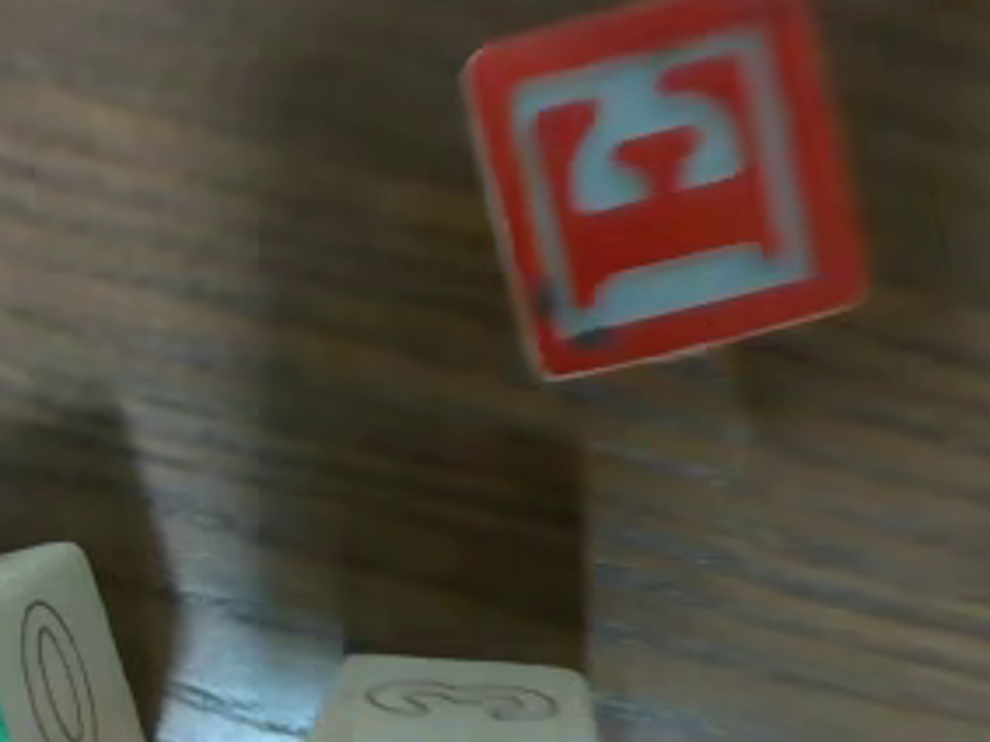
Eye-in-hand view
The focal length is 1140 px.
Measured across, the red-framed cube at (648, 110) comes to 3 centimetres.
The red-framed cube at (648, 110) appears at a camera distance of 10 centimetres.
